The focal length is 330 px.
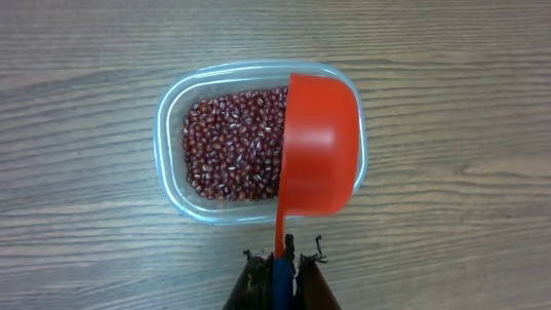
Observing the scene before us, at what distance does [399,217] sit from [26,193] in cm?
35.0

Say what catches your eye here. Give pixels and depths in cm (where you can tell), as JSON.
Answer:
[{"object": "beans", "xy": [236, 143], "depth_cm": 28.1}, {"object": "scoop", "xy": [319, 147]}, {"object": "tub", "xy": [172, 105], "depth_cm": 25.0}]

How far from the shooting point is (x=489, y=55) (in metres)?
0.359

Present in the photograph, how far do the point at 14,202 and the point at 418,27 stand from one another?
422 millimetres

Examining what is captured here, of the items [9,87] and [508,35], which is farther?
[508,35]

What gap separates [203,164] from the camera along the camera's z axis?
28.3cm

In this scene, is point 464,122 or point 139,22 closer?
point 139,22

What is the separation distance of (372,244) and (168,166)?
8.50 inches

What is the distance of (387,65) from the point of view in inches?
13.50

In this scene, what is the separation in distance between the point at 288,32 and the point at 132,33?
14.6 cm

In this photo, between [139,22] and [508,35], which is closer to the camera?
[139,22]

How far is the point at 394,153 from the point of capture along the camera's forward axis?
13.45 inches

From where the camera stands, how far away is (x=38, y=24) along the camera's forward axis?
11.93 inches

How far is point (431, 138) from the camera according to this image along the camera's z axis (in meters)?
0.347

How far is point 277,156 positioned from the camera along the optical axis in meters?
0.276

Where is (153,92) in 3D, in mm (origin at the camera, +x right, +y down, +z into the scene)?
(-113, -57, 314)

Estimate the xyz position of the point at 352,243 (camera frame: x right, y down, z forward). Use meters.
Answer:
(0.078, 0.090, 0.334)

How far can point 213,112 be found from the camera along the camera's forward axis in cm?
28.7
